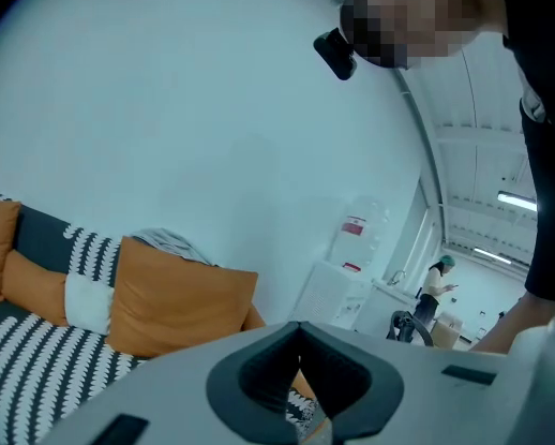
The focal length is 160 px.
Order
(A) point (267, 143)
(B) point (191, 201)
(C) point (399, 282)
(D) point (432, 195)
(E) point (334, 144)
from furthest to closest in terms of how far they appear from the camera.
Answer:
1. (D) point (432, 195)
2. (C) point (399, 282)
3. (E) point (334, 144)
4. (A) point (267, 143)
5. (B) point (191, 201)

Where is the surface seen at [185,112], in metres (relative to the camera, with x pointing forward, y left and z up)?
(0.539, 0.357, 0.428)

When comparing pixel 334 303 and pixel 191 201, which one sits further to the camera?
pixel 334 303

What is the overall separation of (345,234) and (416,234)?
8.566 feet

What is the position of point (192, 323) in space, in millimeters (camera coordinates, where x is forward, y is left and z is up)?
(451, 292, -322)

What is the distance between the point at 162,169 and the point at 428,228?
417.5cm

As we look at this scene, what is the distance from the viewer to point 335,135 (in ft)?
2.86

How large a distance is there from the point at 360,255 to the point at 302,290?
43.2 centimetres

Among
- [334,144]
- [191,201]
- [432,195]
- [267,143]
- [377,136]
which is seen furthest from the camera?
[432,195]

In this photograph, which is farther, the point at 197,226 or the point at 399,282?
the point at 399,282

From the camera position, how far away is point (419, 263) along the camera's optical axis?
108.06 inches

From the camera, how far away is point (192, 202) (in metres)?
0.61

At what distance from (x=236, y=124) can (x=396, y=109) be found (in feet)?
4.89

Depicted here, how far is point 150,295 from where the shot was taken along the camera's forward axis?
41.6 centimetres

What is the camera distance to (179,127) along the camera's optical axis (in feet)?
1.78

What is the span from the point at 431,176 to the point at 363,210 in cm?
222.9

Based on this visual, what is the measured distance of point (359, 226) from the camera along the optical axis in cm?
82.5

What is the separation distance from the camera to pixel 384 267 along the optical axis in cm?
154.3

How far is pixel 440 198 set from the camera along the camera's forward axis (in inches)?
87.44

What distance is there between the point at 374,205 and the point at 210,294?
35.96 inches

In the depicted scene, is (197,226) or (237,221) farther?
(237,221)

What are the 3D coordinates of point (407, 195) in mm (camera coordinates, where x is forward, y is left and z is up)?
(1490, -1446, 344)

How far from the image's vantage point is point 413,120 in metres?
1.30
